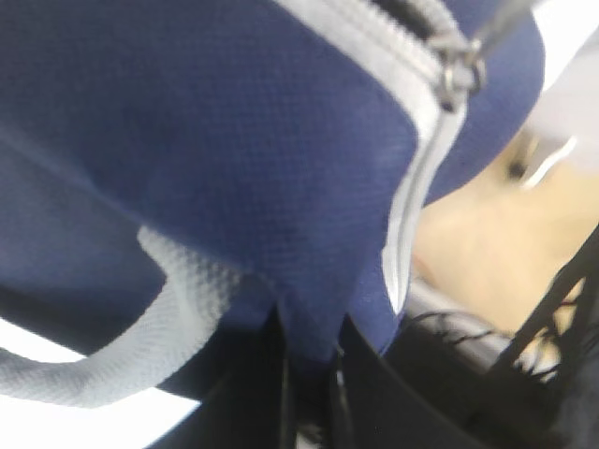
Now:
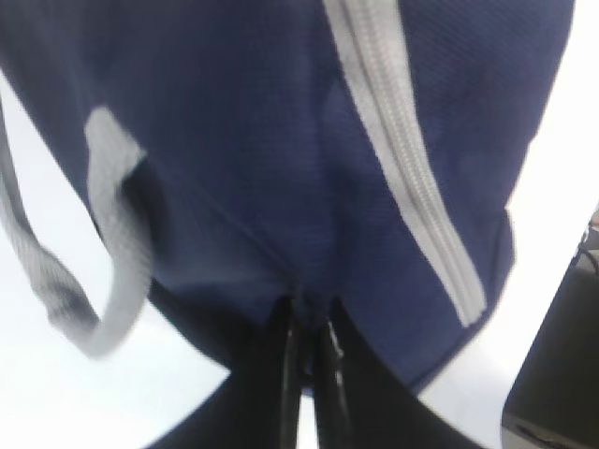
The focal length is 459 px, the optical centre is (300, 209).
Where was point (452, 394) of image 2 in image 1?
hidden
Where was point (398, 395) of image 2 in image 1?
on the gripper
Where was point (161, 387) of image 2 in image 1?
out of view
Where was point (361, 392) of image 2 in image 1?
on the gripper
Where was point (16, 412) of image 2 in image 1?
out of view
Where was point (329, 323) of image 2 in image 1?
on the gripper
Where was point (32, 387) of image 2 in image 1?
out of view
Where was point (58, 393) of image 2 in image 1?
out of view
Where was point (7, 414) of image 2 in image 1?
out of view
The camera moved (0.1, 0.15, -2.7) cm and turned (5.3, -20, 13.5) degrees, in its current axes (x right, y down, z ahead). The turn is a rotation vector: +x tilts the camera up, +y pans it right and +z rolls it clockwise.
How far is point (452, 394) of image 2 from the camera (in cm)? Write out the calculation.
In image 1: hidden, so can't triangulate
Depth by eye ≈ 31.5 cm
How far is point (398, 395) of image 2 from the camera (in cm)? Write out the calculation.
In image 1: it moves with the camera, so can't triangulate
Depth by eye ≈ 7.5 cm
